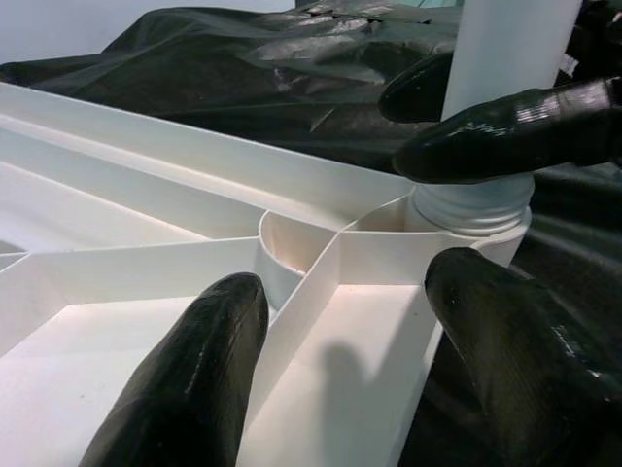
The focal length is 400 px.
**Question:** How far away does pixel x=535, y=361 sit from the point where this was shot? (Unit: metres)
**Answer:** That's 0.063 metres.

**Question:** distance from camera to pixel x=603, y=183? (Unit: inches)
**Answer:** Depth: 8.7 inches.

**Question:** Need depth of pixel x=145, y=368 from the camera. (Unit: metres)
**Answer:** Roughly 0.064 metres from the viewpoint.

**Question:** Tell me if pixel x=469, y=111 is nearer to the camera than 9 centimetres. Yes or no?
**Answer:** No

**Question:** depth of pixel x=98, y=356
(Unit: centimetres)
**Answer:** Estimated at 15.1 centimetres.

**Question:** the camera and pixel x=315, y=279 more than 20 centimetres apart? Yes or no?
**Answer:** No

